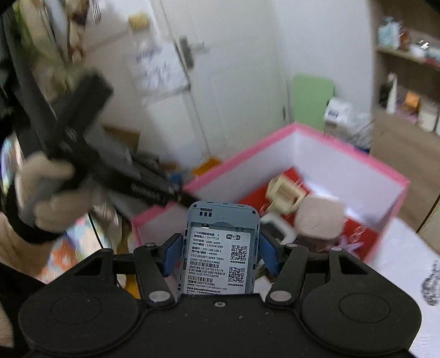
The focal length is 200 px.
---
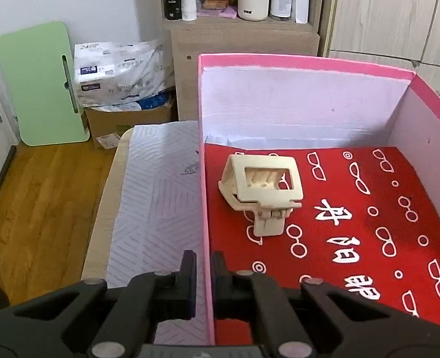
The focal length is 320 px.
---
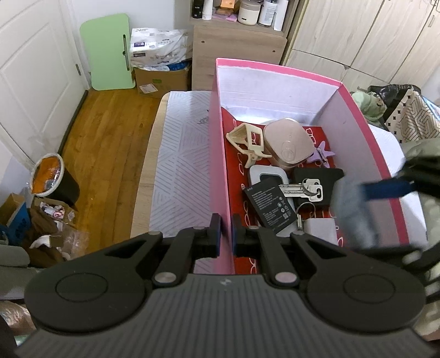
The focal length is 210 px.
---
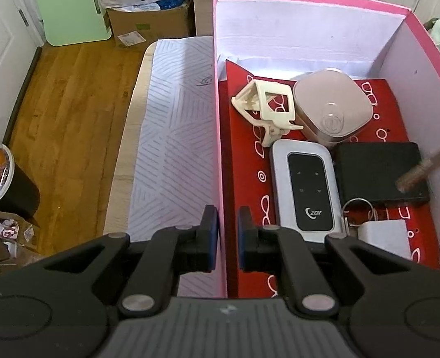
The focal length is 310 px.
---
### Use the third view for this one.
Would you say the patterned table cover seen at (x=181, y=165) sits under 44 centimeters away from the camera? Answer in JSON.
{"value": true}

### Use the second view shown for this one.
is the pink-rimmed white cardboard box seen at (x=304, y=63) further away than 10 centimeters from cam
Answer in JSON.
{"value": true}

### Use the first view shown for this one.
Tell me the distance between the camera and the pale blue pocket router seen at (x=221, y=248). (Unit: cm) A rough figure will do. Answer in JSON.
{"value_cm": 12}

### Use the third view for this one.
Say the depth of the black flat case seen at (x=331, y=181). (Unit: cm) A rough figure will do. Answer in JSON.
{"value_cm": 29}

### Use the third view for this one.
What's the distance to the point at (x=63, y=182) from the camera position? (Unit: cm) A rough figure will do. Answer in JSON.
{"value_cm": 75}

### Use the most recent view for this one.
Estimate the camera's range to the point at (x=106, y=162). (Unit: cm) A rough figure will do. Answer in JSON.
{"value_cm": 103}

